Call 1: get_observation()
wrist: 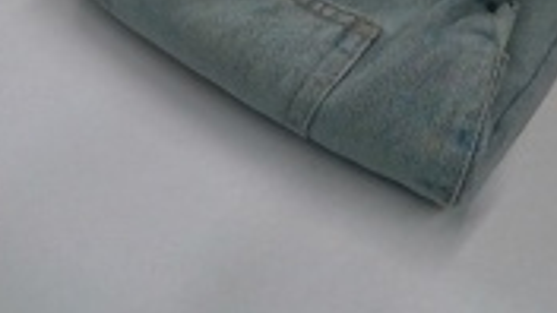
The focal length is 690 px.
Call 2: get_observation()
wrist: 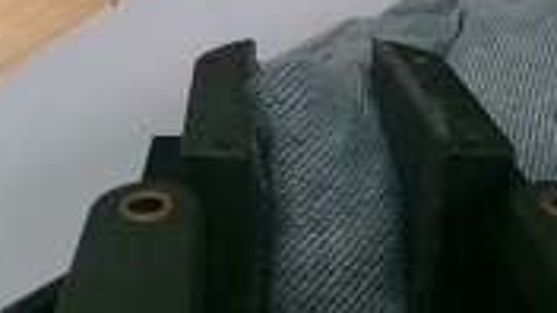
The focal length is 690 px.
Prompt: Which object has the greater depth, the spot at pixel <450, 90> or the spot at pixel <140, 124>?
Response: spot at pixel <140, 124>

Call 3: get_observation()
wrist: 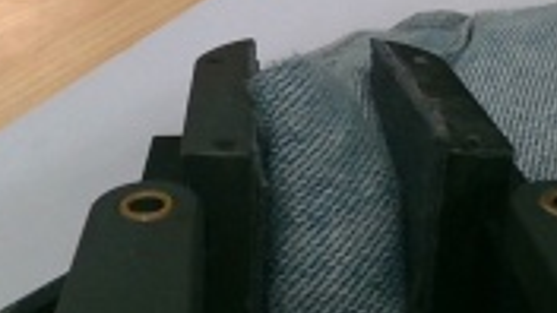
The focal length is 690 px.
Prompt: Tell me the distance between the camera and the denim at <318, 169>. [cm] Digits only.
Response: 9.5

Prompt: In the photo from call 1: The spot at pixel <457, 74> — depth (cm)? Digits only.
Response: 21.9

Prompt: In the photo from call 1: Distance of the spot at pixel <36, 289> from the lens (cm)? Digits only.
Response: 21.6

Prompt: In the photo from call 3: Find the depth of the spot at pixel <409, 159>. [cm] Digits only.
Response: 8.9

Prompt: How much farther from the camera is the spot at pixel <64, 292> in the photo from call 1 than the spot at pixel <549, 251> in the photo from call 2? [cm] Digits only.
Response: 14.9

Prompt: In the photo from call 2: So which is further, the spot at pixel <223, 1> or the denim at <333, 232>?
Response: spot at pixel <223, 1>

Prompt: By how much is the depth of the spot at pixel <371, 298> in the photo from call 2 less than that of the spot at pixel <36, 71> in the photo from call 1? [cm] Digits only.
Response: 18.1

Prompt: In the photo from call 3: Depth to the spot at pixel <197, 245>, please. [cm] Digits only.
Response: 6.9

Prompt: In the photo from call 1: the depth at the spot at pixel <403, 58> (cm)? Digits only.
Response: 22.6

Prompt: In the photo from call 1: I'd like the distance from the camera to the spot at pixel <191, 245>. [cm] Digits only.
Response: 22.9

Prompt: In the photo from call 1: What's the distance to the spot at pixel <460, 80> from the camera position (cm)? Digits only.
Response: 21.9

